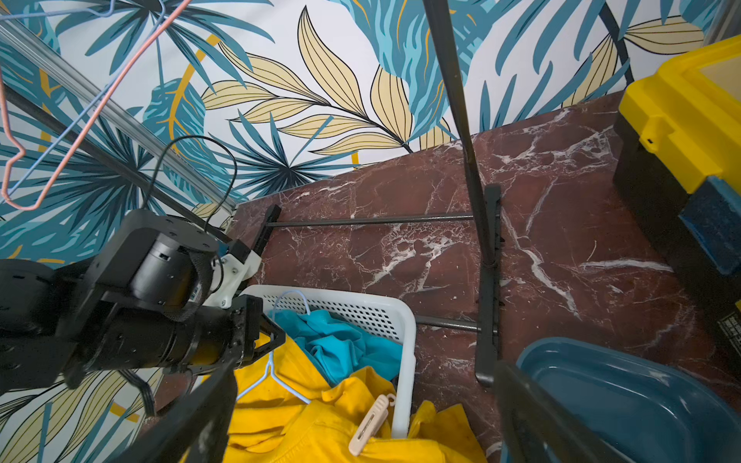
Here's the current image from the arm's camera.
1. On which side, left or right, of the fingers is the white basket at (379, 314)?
Right
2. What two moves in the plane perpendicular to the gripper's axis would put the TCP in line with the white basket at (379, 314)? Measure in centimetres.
2.0cm right and 18.0cm down
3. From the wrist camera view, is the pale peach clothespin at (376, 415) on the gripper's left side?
No
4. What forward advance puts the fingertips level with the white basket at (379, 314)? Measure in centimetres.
Approximately 21.8cm
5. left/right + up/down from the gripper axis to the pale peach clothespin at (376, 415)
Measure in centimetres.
1.2cm right and 19.6cm down
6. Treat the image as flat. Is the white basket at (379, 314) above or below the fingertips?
Above
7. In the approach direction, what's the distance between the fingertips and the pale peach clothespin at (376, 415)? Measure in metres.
Approximately 0.098m
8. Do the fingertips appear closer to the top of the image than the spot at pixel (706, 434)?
Yes
